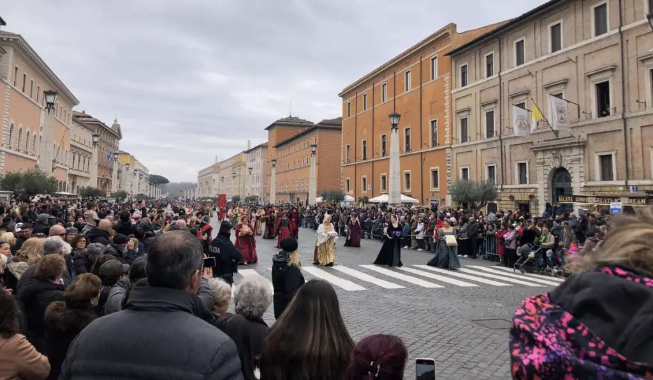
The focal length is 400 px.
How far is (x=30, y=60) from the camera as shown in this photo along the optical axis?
4322 cm

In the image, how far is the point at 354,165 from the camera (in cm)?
5394

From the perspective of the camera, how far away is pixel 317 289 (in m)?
2.37

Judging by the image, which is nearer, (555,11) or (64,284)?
(64,284)

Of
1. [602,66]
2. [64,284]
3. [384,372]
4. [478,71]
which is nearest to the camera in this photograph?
[384,372]

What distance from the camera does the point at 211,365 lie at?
1.73 meters

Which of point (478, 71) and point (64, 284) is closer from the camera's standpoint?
point (64, 284)

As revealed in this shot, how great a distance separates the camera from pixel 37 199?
85.0ft

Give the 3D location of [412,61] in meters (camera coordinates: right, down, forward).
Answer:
(9.08, -13.60, 42.38)

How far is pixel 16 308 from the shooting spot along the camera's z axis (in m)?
2.70

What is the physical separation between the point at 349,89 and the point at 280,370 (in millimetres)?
55535

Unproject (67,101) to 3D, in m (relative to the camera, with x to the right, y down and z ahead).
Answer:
(-37.65, -12.86, 58.28)

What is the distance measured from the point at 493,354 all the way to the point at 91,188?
181ft

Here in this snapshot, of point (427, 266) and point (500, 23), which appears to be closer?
point (427, 266)

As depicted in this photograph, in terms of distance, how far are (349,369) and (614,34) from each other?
96.2 feet

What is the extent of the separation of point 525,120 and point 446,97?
11.8m

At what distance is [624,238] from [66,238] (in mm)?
9782

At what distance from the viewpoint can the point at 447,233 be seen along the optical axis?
44.9 ft

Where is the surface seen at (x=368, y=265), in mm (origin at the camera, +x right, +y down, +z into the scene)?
(1470, 2660, 14094)

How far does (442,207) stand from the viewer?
119ft

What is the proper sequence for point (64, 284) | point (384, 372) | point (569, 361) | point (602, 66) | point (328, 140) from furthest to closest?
point (328, 140) → point (602, 66) → point (64, 284) → point (384, 372) → point (569, 361)

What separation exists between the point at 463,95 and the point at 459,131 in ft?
10.4

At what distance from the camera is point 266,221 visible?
23844mm
